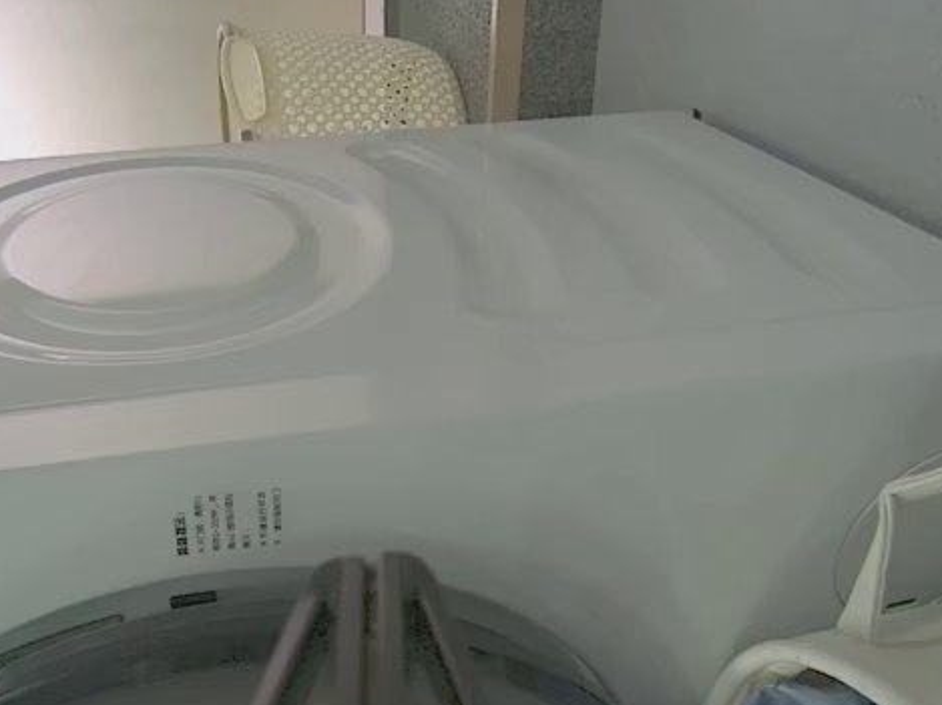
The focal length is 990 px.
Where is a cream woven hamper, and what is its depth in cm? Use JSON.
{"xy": [338, 85], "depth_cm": 104.5}
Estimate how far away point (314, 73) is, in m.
1.034
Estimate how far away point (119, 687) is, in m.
0.444
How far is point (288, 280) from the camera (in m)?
0.547
